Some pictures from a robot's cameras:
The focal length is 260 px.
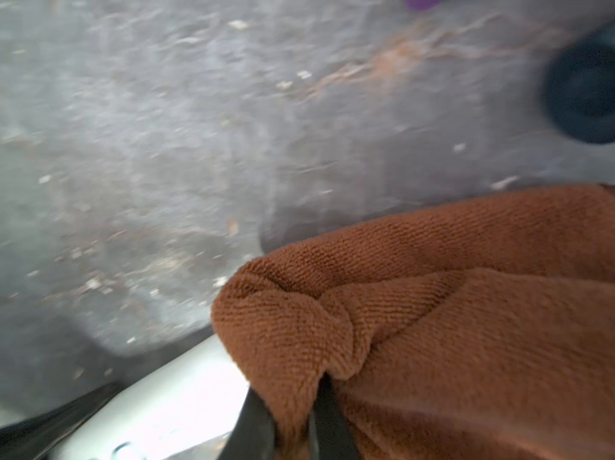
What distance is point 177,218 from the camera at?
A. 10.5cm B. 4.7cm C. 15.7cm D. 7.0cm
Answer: A. 10.5cm
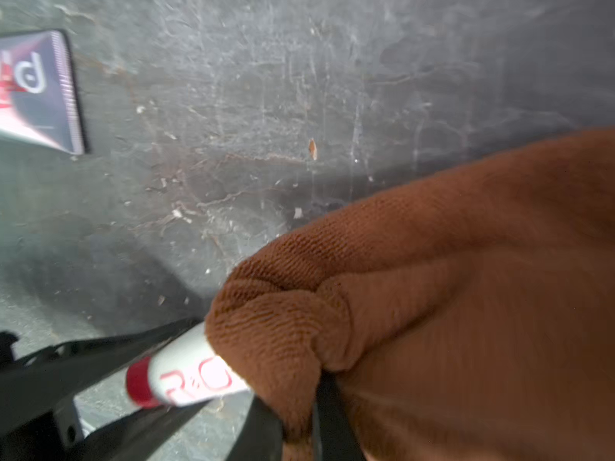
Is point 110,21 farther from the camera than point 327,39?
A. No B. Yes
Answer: B. Yes
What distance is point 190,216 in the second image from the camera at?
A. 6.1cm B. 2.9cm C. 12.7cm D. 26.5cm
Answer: C. 12.7cm
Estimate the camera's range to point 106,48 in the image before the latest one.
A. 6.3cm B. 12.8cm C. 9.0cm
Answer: C. 9.0cm
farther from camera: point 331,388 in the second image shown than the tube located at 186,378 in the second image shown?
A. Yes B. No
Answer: B. No
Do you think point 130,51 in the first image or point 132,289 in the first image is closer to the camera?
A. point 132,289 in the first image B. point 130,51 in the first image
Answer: B. point 130,51 in the first image
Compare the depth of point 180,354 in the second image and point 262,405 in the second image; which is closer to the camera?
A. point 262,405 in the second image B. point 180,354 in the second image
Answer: A. point 262,405 in the second image
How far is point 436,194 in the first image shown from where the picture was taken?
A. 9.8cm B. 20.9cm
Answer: A. 9.8cm
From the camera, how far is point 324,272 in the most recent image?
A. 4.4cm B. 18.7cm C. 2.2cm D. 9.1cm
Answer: D. 9.1cm
